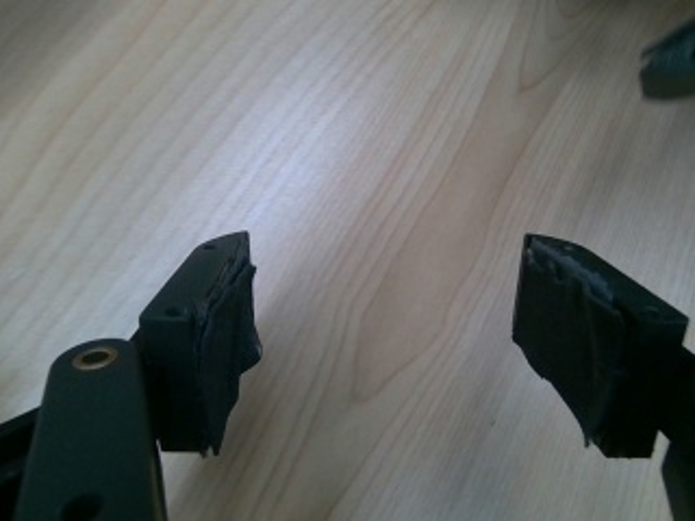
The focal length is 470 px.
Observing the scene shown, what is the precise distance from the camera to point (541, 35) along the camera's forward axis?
0.612ft

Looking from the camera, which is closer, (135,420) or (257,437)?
(135,420)

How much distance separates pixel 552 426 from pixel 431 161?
0.089 metres

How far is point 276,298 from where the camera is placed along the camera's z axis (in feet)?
0.434

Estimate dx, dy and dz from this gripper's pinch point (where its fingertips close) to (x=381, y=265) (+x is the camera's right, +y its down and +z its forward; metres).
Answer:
(0.002, -0.005, 0.029)

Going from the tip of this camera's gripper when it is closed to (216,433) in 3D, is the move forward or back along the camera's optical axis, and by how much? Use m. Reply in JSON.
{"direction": "back", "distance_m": 0.037}

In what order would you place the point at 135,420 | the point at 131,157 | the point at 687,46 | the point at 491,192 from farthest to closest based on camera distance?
the point at 491,192, the point at 131,157, the point at 687,46, the point at 135,420

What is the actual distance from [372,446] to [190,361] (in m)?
0.072

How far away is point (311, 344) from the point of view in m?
0.130

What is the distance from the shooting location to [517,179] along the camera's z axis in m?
0.162

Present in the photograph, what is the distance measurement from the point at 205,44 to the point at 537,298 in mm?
132

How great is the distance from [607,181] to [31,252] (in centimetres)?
18.5

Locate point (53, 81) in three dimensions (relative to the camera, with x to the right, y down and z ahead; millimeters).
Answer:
(-90, -55, 140)

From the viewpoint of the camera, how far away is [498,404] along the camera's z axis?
13.5cm

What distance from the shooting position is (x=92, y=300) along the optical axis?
0.122 metres

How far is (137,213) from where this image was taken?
132 mm

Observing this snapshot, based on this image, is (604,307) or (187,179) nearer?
(604,307)

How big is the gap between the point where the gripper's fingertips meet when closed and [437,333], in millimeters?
34

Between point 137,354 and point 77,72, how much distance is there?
0.117m

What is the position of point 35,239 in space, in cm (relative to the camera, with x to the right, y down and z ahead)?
(-8.4, -0.6, 12.4)

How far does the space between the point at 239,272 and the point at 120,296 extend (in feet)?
0.173

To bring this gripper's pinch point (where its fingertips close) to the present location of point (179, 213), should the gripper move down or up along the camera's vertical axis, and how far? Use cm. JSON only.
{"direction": "up", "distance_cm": 2.0}

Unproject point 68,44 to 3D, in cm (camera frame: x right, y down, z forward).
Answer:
(-8.8, -6.8, 14.5)

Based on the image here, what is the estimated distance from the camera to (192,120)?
14.5 centimetres

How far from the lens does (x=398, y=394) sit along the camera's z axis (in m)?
0.130

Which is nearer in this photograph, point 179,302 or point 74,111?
point 179,302

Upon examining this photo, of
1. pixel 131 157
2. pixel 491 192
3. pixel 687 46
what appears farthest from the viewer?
pixel 491 192
